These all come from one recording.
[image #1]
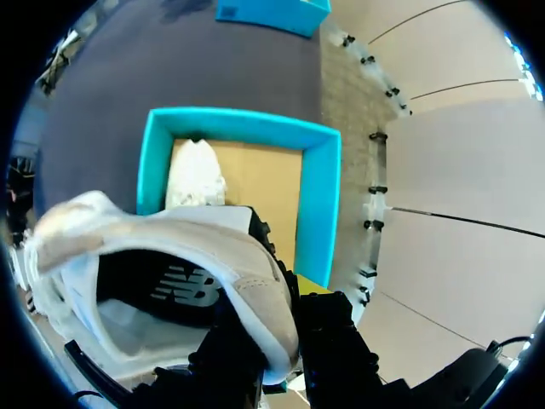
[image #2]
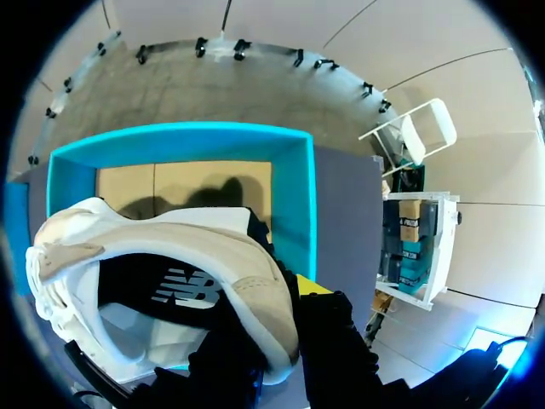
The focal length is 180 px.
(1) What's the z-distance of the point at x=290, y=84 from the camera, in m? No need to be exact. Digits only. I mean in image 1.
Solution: 0.4
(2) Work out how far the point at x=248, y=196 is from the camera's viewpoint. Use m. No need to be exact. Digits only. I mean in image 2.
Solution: 0.3
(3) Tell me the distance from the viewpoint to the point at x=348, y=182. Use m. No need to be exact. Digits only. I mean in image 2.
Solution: 0.4
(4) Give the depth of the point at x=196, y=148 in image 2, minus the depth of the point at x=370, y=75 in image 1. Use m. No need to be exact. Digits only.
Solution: -1.2
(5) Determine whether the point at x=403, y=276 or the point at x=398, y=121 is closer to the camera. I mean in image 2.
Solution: point at x=403, y=276
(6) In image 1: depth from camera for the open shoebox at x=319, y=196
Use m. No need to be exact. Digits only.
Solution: 0.3
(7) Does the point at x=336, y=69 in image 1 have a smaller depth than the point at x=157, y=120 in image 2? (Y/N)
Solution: N
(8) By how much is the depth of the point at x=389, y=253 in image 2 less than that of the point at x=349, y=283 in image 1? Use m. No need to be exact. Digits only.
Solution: 0.3
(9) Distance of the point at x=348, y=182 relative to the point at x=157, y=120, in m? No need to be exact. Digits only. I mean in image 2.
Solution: 1.2
